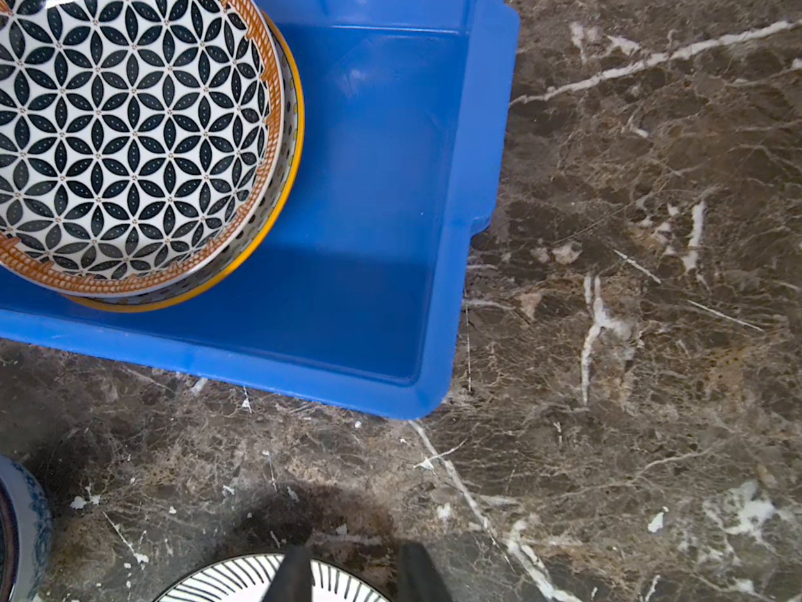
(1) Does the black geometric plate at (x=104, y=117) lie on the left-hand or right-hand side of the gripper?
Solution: left
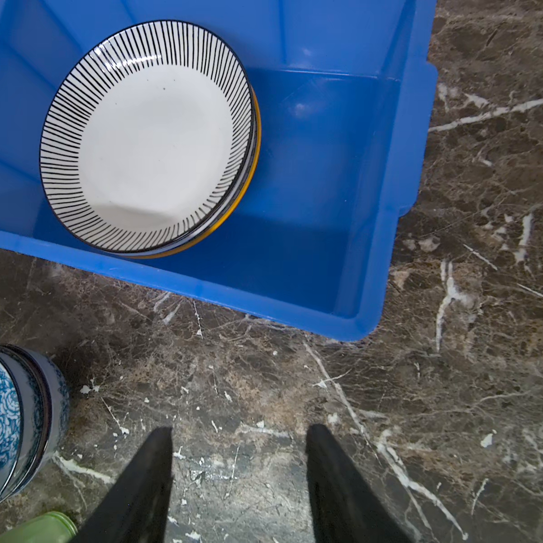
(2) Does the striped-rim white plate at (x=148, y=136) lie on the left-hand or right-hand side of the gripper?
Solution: left
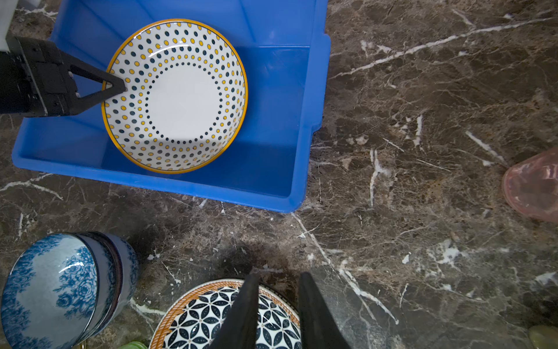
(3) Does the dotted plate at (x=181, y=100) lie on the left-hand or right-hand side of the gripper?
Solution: left
